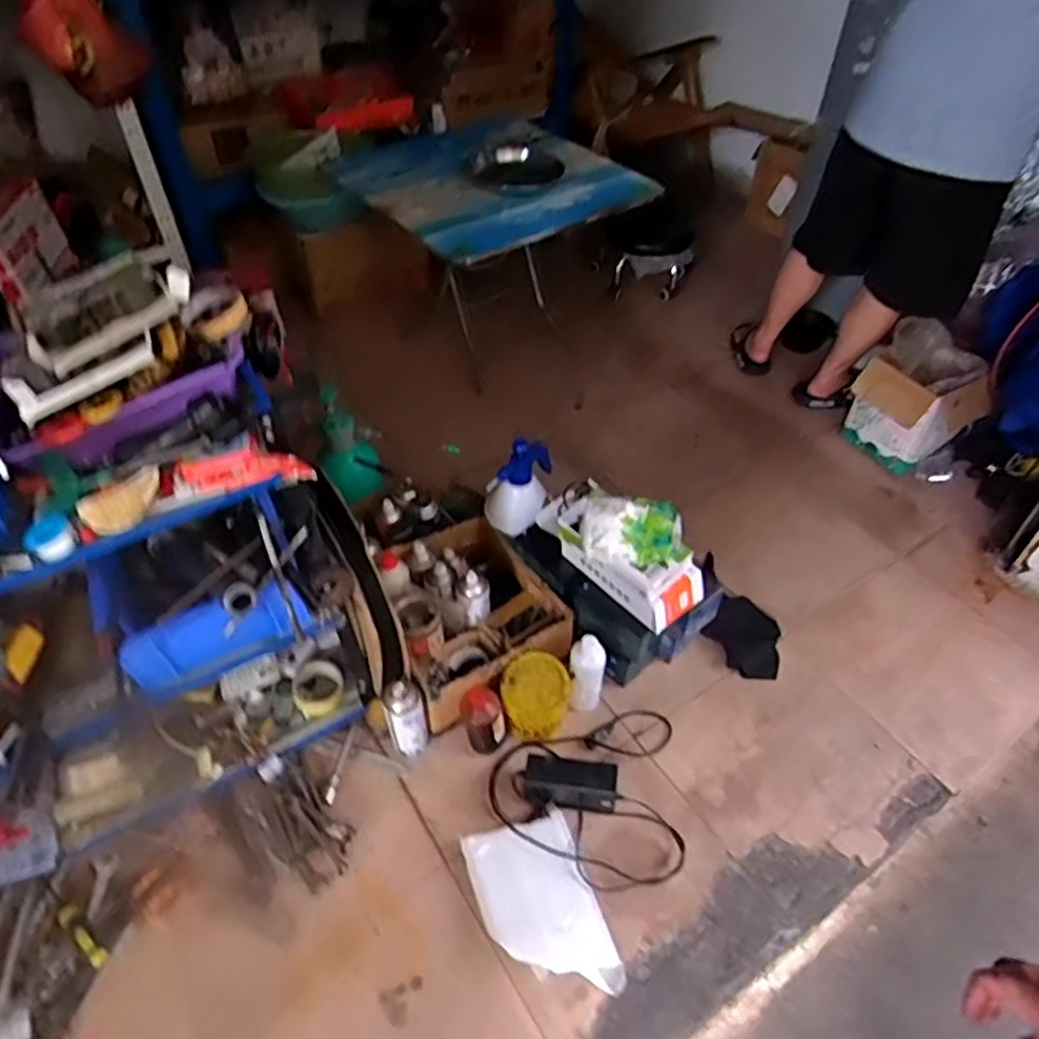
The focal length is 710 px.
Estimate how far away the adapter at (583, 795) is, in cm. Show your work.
Opposite edges: (493, 815), (663, 817)
True size ≈ 28.9 cm
Apparent size = sqrt((663 - 493)^2 + (817 - 815)^2) = 170 px
Depth = focal length * true size / apparent size = 710 * 28.9 / 170 = 120.7 cm
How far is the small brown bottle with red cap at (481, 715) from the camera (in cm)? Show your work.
Opposite edges: (472, 687), (493, 753)
True size ≈ 12.4 cm
Apparent size = sqrt((493 - 472)^2 + (753 - 687)^2) = 69 px
Depth = focal length * true size / apparent size = 710 * 12.4 / 69 = 127.6 cm
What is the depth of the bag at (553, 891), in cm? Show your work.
Opposite edges: (545, 816), (614, 996)
True size ≈ 30.0 cm
Apparent size = sqrt((614 - 545)^2 + (996 - 816)^2) = 193 px
Depth = focal length * true size / apparent size = 710 * 30.0 / 193 = 110.4 cm
